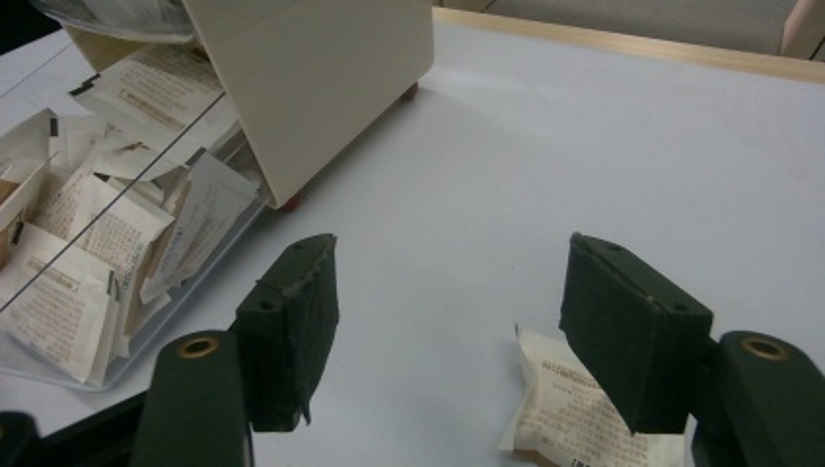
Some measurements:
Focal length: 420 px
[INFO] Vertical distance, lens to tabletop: 17 cm
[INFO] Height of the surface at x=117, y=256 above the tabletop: 4 cm
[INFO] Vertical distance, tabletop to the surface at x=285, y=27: 9 cm
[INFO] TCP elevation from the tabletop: 8 cm
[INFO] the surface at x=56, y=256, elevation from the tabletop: 4 cm
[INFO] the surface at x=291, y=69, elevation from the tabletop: 8 cm
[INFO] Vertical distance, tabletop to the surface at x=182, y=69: 8 cm
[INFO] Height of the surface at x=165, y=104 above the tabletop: 7 cm
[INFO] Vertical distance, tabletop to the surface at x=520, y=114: 0 cm
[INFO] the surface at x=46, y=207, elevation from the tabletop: 4 cm
